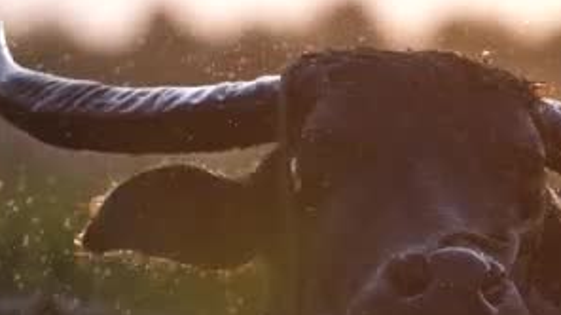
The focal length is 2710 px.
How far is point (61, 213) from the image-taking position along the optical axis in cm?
1764

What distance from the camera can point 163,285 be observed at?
1624 centimetres

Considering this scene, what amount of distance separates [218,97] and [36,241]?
7475 mm

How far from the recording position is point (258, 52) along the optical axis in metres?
23.1

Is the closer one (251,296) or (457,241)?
(457,241)

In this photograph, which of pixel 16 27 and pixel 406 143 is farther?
pixel 16 27

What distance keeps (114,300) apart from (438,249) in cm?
832

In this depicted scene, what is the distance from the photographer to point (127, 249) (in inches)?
380

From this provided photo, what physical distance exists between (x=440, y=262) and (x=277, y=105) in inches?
77.8

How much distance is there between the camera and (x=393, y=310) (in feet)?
25.7

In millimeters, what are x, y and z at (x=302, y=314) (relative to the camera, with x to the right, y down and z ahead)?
(74, 532, 9213)

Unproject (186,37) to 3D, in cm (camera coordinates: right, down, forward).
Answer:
(-79, -102, 2297)

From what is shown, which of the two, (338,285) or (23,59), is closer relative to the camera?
(338,285)

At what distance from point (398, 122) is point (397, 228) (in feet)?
1.65

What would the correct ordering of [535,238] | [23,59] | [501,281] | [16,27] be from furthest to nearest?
[23,59], [16,27], [535,238], [501,281]

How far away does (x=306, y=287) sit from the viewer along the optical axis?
912cm

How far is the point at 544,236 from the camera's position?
9698mm

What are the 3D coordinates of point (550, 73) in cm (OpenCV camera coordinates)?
(255, -80, 2555)

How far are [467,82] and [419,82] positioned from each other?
196mm

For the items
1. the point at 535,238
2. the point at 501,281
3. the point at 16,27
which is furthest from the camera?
the point at 16,27

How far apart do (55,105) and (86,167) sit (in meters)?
10.4

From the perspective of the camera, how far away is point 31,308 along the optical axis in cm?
1566

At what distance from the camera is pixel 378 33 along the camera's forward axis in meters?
19.7
